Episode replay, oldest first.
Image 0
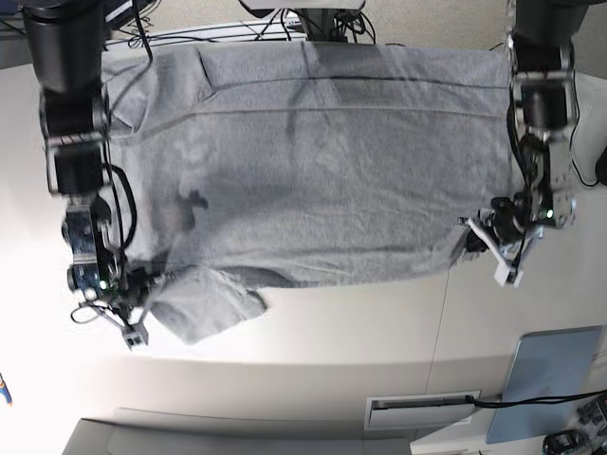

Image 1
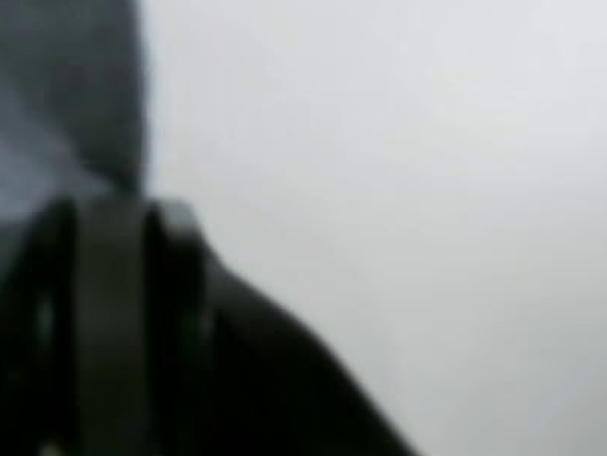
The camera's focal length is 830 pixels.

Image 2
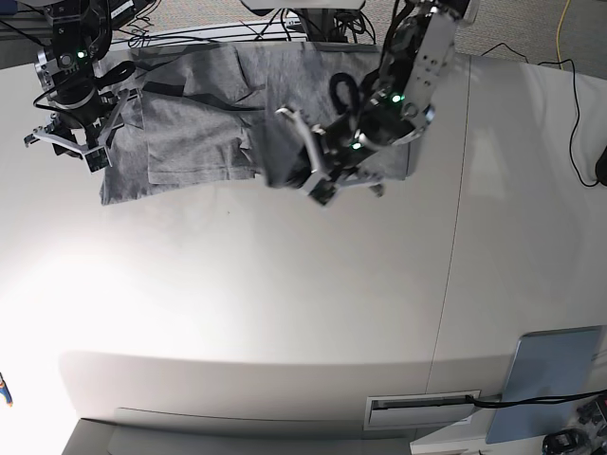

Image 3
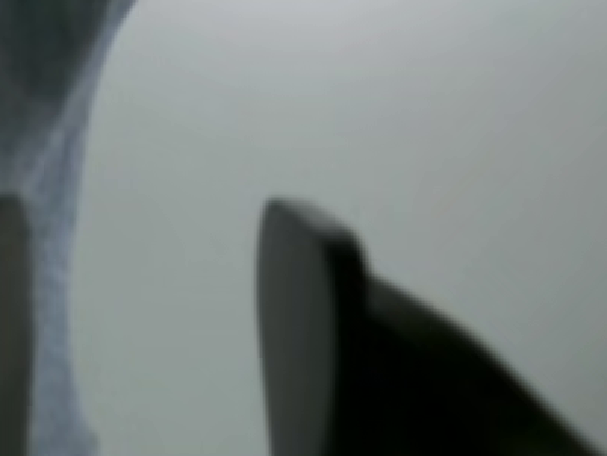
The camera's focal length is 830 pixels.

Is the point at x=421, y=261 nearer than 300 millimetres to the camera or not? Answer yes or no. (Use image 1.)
Yes
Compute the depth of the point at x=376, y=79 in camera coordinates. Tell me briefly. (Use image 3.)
Looks like 277 millimetres.
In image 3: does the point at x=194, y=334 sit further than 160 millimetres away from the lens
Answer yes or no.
Yes
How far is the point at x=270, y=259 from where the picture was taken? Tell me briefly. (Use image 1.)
Somewhere near 185 millimetres.
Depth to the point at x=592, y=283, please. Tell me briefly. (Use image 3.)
Depth: 367 millimetres.
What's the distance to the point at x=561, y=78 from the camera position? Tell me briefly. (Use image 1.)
About 216 millimetres.
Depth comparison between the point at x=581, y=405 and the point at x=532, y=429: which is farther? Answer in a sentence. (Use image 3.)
It would be the point at x=581, y=405.
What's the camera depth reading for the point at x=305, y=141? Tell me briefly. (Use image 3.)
259 millimetres.
